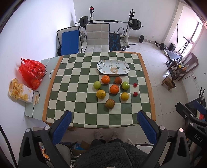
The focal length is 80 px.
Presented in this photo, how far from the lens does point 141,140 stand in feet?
3.207

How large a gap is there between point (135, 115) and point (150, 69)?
5.131 ft

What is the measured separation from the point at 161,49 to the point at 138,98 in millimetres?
2734

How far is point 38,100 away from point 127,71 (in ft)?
2.720

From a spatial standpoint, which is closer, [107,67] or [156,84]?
[107,67]

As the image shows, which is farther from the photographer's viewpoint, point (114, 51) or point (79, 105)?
point (114, 51)

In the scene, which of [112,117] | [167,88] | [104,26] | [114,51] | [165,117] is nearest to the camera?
[112,117]

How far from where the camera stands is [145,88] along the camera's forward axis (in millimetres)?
588

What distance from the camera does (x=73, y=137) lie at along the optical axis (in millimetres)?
1012

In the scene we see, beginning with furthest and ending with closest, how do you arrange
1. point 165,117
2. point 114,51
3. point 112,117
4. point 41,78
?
1. point 165,117
2. point 114,51
3. point 41,78
4. point 112,117

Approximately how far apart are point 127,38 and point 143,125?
8.065 ft

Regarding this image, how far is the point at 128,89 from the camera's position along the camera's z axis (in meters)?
0.583

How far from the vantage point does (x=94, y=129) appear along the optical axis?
1.083 meters

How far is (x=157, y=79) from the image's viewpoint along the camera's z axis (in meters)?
1.502

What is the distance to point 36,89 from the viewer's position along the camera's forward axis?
0.568m

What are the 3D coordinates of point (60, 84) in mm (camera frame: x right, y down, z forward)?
(-365, -24, 592)

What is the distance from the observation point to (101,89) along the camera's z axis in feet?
1.908

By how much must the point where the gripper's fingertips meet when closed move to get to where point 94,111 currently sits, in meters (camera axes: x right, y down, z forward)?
(-0.064, 0.122, 0.382)

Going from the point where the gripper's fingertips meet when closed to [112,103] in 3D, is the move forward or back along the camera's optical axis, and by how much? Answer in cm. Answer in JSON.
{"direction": "forward", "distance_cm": 35.0}

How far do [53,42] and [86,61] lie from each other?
84.2cm

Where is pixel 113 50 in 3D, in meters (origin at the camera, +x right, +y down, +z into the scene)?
(0.207, -0.857, 1.653)

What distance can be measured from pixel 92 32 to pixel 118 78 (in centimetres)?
102.8

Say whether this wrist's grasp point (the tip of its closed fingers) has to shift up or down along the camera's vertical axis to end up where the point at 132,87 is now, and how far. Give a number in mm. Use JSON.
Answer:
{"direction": "up", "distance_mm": 40}

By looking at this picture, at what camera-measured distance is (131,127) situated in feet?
3.554

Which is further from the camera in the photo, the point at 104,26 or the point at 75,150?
the point at 104,26

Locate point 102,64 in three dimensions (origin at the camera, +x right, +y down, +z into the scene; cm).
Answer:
(-1.4, -20.4, 67.3)

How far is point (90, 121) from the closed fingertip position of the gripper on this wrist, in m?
0.407
